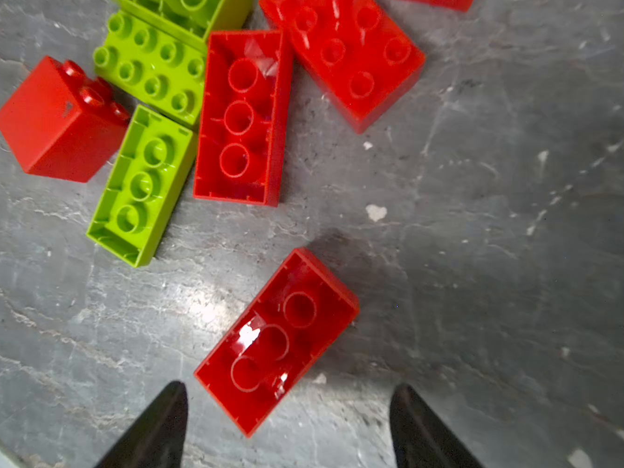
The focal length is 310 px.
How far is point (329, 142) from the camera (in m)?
0.140
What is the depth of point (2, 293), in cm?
17.8
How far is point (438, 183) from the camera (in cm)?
12.9
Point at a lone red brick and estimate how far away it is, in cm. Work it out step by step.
Position in the image: (276, 340)
Endpoints: (218, 404), (332, 275)
Apparent size = sqrt((332 - 218)**2 + (404 - 275)**2) = 172 px
Actual size ~ 6.6 cm
Depth = focal length * actual size / apparent size = 310 * 6.6 / 172 = 11.9 cm
